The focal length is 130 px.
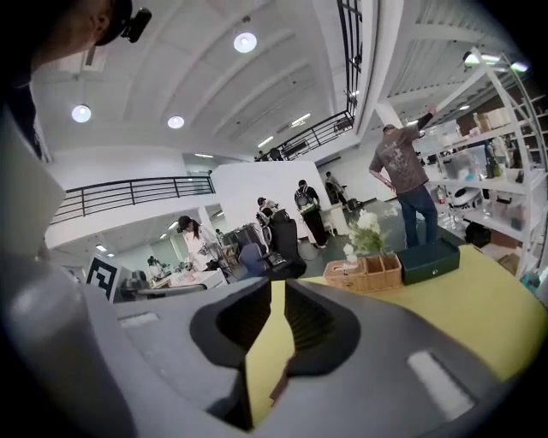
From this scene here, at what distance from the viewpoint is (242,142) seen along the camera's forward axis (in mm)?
6682

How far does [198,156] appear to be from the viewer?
4.983 m

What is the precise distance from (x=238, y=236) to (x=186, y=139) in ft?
14.950

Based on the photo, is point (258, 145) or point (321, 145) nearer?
point (321, 145)

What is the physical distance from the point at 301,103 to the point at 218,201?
6063 millimetres

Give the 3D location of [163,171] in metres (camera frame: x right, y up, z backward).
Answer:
(-3.973, 1.536, -3.484)

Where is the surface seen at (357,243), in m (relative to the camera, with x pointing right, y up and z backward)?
(0.287, -0.100, -0.421)

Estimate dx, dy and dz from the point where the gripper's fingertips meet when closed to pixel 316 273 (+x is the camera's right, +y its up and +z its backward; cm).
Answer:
(62.3, -87.2, -182.7)

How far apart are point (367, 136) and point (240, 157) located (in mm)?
5811

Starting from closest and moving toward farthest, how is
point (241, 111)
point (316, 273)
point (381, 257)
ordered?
point (381, 257)
point (316, 273)
point (241, 111)

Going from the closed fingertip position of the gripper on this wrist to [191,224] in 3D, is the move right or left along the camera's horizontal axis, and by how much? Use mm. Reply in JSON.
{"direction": "left", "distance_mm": 1174}

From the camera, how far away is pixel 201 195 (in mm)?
4399

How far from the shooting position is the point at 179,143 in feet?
12.912

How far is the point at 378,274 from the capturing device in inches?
15.14

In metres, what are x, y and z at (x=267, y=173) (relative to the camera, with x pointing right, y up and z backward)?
(-0.317, 1.303, -3.834)

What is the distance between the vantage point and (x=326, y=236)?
3.270 metres

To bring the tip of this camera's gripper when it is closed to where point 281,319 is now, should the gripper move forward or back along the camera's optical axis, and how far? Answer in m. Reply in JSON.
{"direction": "forward", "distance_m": 0.360}

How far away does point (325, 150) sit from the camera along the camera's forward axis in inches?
165.54

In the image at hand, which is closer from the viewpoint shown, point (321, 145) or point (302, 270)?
point (302, 270)

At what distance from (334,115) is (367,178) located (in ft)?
9.072

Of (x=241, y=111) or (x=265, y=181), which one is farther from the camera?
(x=241, y=111)

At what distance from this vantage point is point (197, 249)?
151.2cm

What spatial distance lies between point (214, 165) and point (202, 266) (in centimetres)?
556.9

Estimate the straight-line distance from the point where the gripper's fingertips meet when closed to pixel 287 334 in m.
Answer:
0.475

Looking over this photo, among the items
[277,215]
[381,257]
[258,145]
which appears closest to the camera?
[381,257]

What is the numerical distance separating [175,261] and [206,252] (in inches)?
222.91

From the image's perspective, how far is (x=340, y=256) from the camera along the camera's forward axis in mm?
2124
